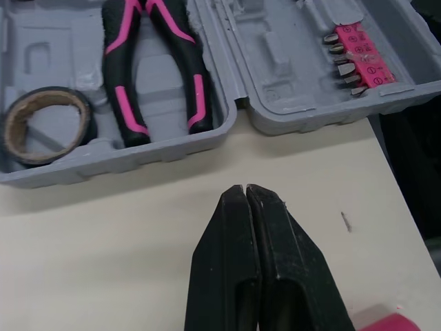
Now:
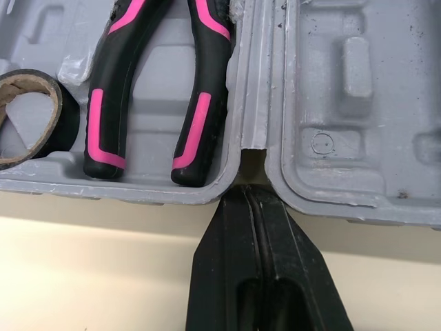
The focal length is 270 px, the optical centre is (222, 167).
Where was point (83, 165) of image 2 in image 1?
on the gripper
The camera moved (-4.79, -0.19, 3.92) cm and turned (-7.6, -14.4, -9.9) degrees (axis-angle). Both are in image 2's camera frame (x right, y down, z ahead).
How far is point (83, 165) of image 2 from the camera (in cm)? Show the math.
In image 1: it moves with the camera, so can't triangulate
Estimated depth ~ 9.4 cm
